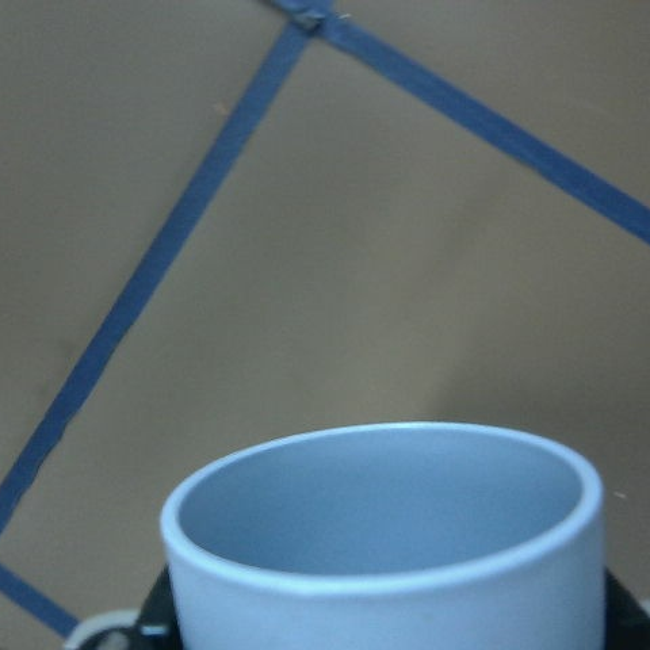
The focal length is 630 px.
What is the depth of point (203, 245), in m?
0.223
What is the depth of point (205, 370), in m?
0.226
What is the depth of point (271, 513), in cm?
16.2
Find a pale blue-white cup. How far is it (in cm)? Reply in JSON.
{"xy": [408, 535], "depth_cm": 16.3}
